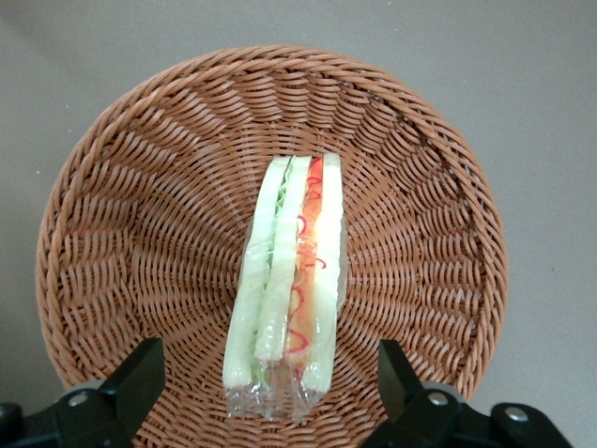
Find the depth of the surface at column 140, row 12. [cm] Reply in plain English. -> 26.2 centimetres or so.
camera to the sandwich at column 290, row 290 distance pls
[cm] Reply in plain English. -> Its depth is about 17.4 centimetres.
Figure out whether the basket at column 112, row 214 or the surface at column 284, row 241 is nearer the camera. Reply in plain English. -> Should be the surface at column 284, row 241.
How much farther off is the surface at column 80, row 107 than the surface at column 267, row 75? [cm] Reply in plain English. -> by 4.4 centimetres
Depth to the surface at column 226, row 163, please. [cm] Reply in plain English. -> The surface at column 226, row 163 sits about 25.9 centimetres away.
